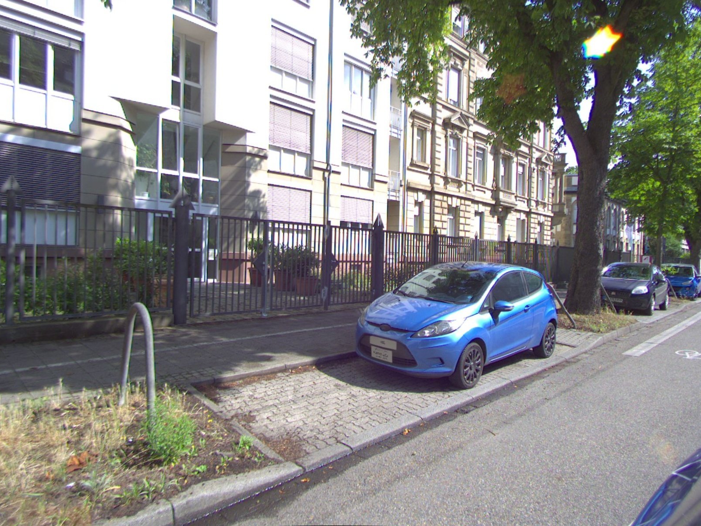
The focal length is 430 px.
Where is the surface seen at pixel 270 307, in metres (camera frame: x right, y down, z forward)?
(-1.86, 0.99, 10.09)

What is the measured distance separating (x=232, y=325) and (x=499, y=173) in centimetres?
2464

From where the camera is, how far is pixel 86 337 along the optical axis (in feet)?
21.1

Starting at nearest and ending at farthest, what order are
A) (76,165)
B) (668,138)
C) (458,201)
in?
1. (76,165)
2. (668,138)
3. (458,201)

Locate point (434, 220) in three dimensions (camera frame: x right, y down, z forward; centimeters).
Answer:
(448, -218, 2338)

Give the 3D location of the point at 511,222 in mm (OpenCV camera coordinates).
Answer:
(11043, -2666, 30185)

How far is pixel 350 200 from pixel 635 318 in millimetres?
11493

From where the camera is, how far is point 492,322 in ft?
18.5

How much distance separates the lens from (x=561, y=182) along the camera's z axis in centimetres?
3669

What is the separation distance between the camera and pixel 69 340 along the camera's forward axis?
6.23 meters

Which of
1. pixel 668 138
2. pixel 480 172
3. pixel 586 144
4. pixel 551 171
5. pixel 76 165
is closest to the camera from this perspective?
pixel 586 144

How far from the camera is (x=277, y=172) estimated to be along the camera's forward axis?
16192mm

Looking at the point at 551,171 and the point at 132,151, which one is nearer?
the point at 132,151

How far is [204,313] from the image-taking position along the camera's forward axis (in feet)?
26.5

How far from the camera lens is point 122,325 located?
6945 millimetres

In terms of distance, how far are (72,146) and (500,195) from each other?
24.0m

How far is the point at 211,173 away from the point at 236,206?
109 inches

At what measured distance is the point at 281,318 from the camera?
28.9ft

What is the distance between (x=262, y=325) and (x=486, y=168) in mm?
23113

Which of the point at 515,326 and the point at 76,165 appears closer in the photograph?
the point at 515,326

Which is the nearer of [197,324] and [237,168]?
[197,324]

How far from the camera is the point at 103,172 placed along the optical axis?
11984 mm

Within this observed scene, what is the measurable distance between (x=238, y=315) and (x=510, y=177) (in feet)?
83.9
